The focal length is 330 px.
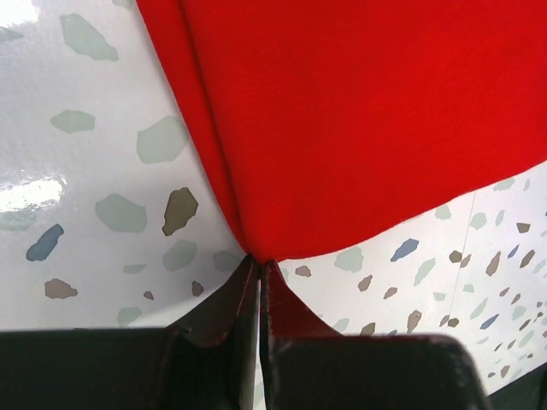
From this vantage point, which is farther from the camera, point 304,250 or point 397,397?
point 304,250

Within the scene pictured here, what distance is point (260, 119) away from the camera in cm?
11.9

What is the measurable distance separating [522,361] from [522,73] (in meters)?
0.313

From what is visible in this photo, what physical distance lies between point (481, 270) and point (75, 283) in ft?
0.803

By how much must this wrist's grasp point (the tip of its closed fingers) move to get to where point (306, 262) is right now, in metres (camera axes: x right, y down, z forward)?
(0.022, 0.003, 0.017)

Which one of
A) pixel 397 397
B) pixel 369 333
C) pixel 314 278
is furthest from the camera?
pixel 369 333

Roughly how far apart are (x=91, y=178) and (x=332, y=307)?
0.446 feet

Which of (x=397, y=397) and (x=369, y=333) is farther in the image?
(x=369, y=333)

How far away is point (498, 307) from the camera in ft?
0.871

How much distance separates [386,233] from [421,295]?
0.068 meters

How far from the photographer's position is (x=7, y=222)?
107mm

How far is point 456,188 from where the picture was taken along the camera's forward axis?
170 mm

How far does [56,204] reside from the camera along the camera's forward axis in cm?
11.1

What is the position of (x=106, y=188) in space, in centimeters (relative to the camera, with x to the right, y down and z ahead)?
(-6.0, -0.7, 11.4)

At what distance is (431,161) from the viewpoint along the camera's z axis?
0.513 feet

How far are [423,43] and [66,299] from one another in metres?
0.170

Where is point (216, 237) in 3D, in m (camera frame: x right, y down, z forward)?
(-0.026, 0.012, 0.139)

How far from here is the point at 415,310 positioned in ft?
0.724

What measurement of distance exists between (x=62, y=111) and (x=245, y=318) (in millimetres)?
83

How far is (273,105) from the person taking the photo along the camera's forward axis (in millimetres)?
119

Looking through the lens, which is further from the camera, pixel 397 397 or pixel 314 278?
pixel 314 278

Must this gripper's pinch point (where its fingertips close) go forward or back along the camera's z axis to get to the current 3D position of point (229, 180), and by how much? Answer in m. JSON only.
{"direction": "back", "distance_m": 0.021}

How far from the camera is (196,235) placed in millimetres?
135

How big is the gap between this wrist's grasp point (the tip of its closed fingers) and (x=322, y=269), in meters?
0.039

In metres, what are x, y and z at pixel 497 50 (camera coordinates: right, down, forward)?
(0.097, -0.070, 0.146)

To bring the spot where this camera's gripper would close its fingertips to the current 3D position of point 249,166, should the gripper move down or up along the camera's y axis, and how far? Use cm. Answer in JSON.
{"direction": "up", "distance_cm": 4.0}

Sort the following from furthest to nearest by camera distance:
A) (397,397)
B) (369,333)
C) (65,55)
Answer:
(369,333) → (65,55) → (397,397)
